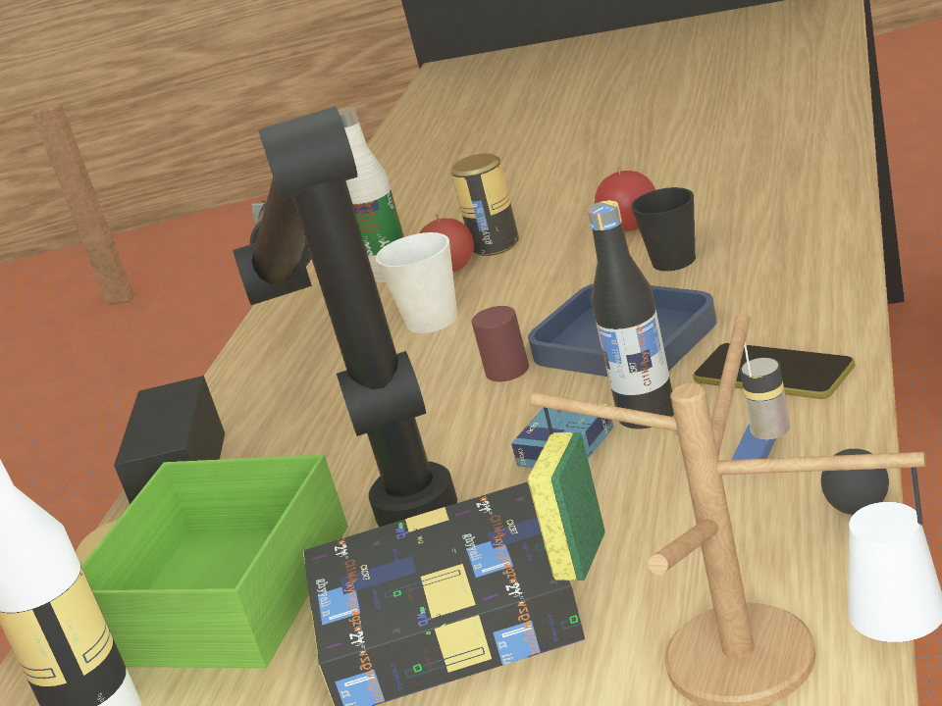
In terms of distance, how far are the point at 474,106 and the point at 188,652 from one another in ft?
4.694

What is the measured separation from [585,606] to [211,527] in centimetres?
43.9

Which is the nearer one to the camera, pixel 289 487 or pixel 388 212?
pixel 289 487

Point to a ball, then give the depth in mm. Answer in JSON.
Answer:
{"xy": [854, 485], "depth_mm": 1233}

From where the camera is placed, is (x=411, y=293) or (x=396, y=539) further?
(x=411, y=293)

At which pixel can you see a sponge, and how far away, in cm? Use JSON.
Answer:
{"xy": [566, 506], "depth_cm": 104.7}

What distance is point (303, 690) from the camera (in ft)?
4.050

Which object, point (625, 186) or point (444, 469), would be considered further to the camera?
point (625, 186)

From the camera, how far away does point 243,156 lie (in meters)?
4.284

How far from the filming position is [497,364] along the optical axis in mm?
1618

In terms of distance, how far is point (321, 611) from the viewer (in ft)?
4.035

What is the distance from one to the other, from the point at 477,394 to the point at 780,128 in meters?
0.741

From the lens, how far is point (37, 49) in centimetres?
409.4

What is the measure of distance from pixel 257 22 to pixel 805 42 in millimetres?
2105

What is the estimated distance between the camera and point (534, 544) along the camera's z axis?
1.241 m

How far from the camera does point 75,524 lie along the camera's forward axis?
288.3 centimetres

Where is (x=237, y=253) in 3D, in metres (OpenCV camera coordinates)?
(-0.246, -0.105, 1.551)

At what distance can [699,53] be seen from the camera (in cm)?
248.2

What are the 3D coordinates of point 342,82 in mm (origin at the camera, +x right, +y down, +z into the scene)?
(-367, -776, 4214)
